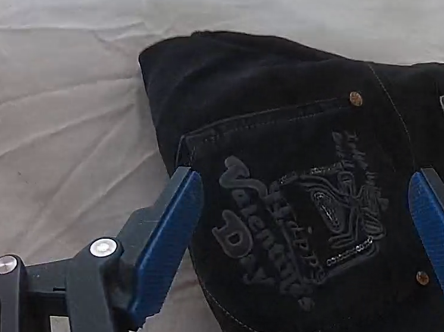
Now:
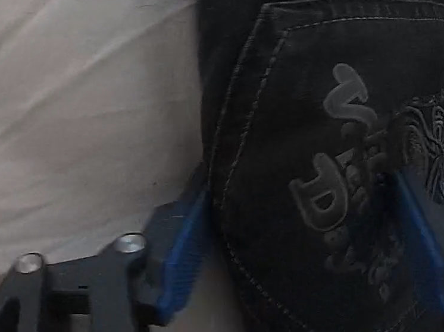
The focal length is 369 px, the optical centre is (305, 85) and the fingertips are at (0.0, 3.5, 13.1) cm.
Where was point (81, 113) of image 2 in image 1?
[104, 218]
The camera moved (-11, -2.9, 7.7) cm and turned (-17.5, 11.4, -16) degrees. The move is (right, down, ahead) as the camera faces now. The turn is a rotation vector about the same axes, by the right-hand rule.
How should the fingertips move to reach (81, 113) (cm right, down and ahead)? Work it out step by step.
In image 1: (104, 218)
Lens distortion: too large to triangulate
Depth by eye ≈ 12.2 cm
Right of the camera ≈ -8.5 cm
Down from the camera ≈ 1.1 cm
From the fingertips = (right, down, depth) - fingertips = (-8.5, 1.1, 12.2) - (0.0, 3.5, 13.1) = (-8.5, -2.4, -0.9) cm
Between the fingers? no
